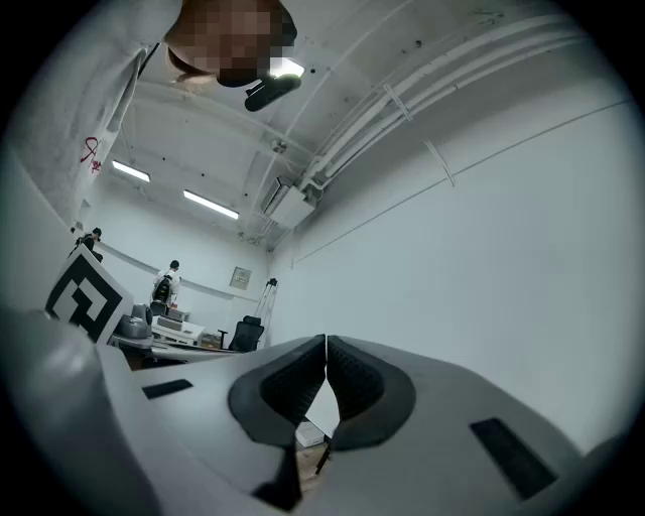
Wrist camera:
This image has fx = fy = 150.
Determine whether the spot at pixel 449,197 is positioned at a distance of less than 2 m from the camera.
yep

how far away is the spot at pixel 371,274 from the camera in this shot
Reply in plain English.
The camera sees the spot at pixel 371,274 at a depth of 1.29 m.

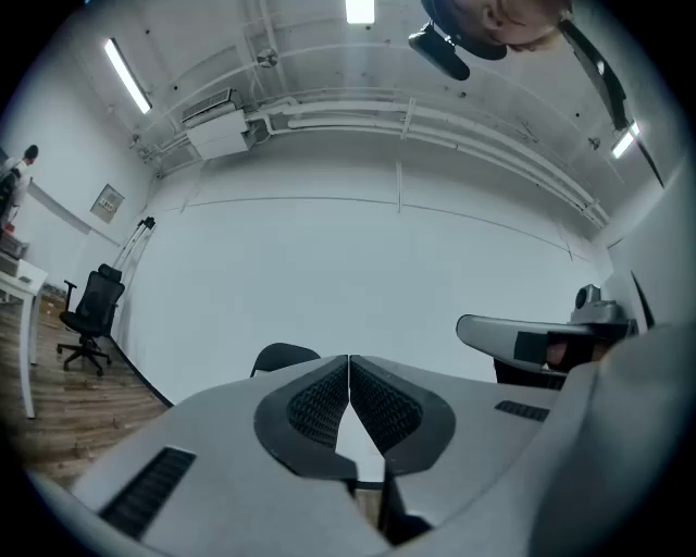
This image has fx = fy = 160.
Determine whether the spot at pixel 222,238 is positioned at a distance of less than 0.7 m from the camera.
nope

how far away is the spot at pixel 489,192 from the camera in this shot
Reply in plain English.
The camera sees the spot at pixel 489,192 at a depth of 1.41 m.

